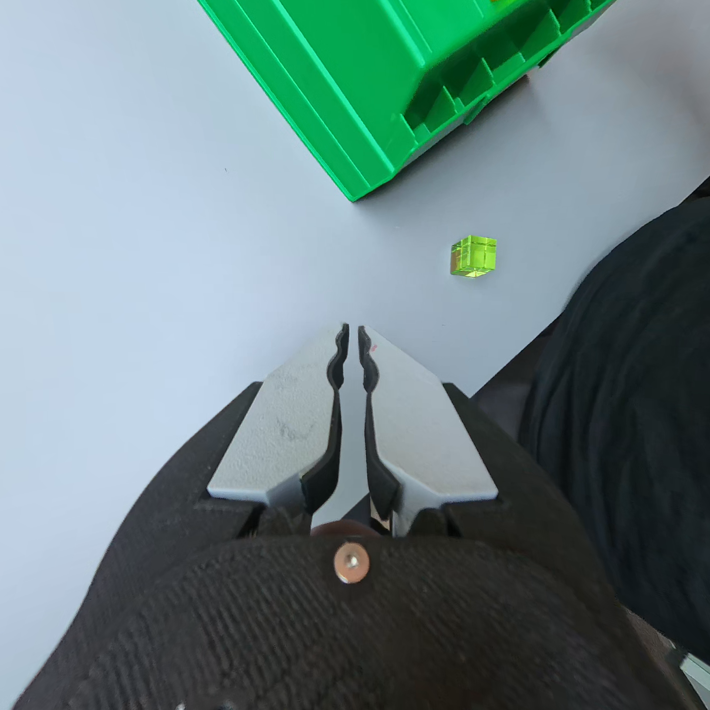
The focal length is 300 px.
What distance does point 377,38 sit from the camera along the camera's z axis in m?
0.135

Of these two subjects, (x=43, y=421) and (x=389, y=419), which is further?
(x=43, y=421)

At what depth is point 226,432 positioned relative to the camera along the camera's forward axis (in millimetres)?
78

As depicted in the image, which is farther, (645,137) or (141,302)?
(645,137)

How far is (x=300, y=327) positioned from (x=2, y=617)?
24.4 centimetres

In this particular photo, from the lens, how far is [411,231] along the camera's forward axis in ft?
0.785

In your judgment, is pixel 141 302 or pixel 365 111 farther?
pixel 141 302

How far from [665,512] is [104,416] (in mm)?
343

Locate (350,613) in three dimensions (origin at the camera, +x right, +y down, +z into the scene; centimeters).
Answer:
(-0.1, 3.8, 4.4)

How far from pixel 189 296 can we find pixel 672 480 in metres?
0.317

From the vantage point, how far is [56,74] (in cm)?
17.6

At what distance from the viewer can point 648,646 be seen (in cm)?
138.0

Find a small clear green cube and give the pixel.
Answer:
(473, 255)

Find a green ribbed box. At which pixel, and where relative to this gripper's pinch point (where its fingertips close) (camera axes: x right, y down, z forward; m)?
(345,76), offset (-0.005, -0.133, 0.007)

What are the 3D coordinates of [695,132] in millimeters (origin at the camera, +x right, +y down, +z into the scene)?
(368, -241, 322)

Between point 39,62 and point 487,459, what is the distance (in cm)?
30.9

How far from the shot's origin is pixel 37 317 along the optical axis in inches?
6.92

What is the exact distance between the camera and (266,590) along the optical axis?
0.047 meters

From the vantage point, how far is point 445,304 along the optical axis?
0.249 meters

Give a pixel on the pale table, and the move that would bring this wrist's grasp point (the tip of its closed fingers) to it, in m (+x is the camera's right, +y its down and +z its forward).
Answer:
(115, 230), offset (-0.149, -0.062, 0.033)
